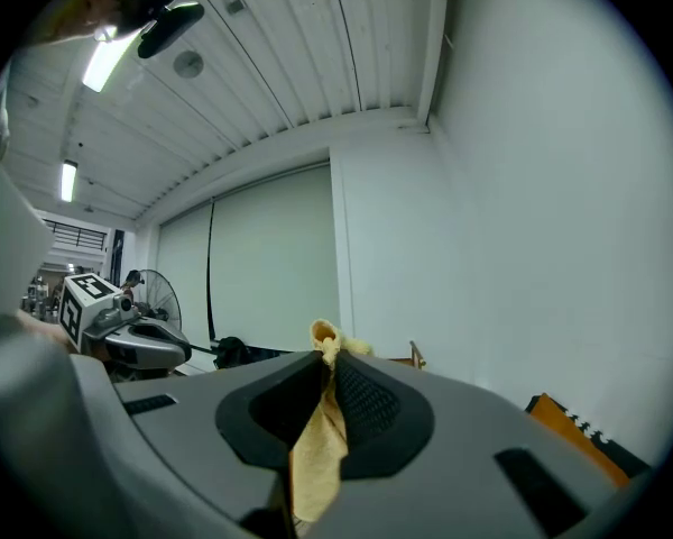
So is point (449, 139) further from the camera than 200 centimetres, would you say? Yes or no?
no
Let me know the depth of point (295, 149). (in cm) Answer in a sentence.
The z-distance from the camera to point (295, 149) is 159.8 centimetres.
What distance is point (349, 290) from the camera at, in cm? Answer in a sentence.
The range from the camera to point (349, 290) is 134.6 centimetres.
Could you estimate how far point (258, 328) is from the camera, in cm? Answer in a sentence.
Seen from the camera, point (258, 328) lies at a depth of 171.5 centimetres.
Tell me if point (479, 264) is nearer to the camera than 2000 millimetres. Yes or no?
yes
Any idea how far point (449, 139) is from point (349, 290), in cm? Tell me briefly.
Straight-line distance, point (449, 139) to point (349, 290): 159.4 centimetres.
